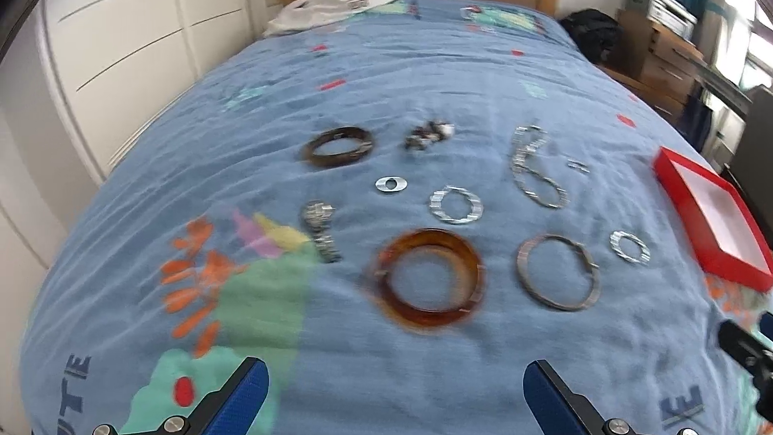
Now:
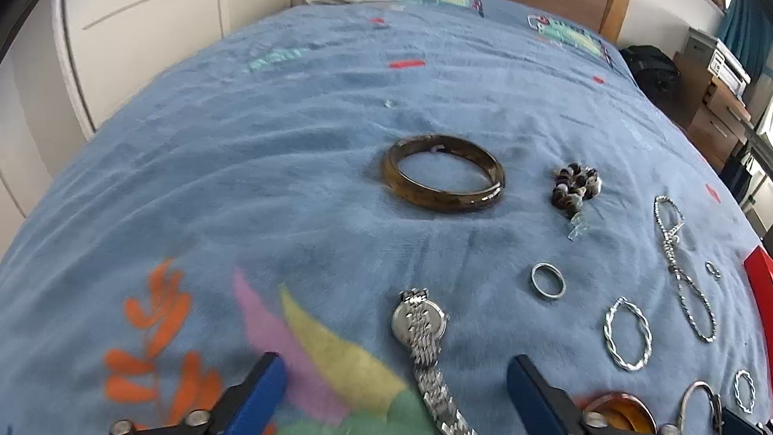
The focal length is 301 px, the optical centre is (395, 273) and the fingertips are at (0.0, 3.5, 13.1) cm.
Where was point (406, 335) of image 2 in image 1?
[307, 218]
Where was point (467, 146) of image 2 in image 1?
[355, 130]
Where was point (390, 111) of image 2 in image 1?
[312, 122]
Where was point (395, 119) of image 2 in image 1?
[315, 125]
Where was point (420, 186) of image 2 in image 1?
[321, 155]
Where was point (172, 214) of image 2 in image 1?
[196, 196]
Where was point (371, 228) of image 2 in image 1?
[293, 179]
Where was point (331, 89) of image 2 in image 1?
[279, 115]
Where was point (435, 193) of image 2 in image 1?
[328, 156]
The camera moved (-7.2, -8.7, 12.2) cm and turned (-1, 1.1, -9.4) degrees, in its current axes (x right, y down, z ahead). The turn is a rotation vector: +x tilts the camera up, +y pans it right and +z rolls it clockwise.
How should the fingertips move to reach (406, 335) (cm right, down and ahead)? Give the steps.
Match in image 1: (307, 218)
Lens distortion: small
Without the rotation = (307, 218) rotated by (1, -1.1, 9.4) degrees = (311, 198)
Disparity in y = 198 - 335 = -137 px
Pixels from centre = 198 - 273 = -75 px
Depth = (focal length * move down - pixels from centre * move ahead) / disparity = (301 * (-8.7) - (-75) * 12.2) / (-137) = (-2618.7 - (-915)) / (-137) = -1703.7 / (-137) = 12.4 cm
Right of the camera = (x - centre x) * depth / focal length = (406 - 395) * 12.4 / 301 = 0.5 cm
Down from the camera = (y - centre y) * depth / focal length = (335 - 273) * 12.4 / 301 = 2.6 cm
Offset = (right, down, depth) - fingertips = (0.5, 2.6, 12.4) - (0.0, 3.5, 13.1) = (0.5, -0.9, -0.7) cm
Would closing now pinch that exact spot? maybe
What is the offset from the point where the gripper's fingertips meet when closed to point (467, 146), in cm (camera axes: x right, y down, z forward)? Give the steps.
Match in image 1: (355, 130)
Lens distortion: too large to triangulate
Estimated depth: about 18.2 cm
Right of the camera: about 4.7 cm
Down from the camera: about -8.4 cm
Offset = (right, down, depth) - fingertips = (4.7, -8.4, 18.2) - (0.0, 3.5, 13.1) = (4.7, -11.9, 5.1) cm
Would closing now pinch that exact spot? no
